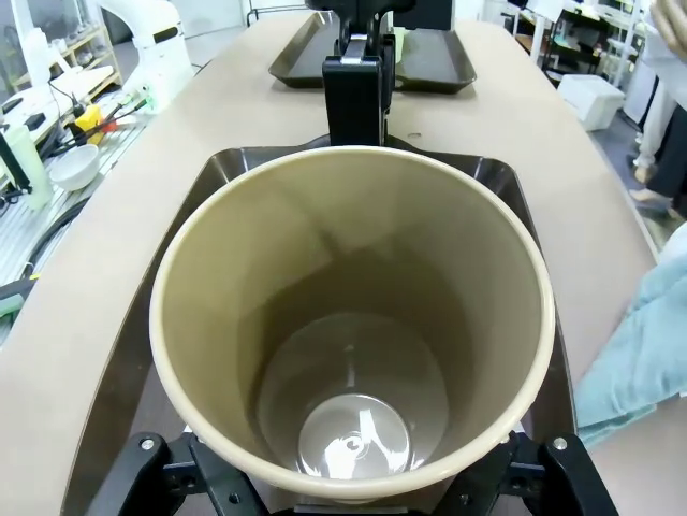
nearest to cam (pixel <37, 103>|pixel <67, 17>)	Pixel <37, 103>.
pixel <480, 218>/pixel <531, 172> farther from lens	Pixel <531, 172>.
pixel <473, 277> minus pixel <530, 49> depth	-2.37 meters.
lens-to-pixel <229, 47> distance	0.65 meters.
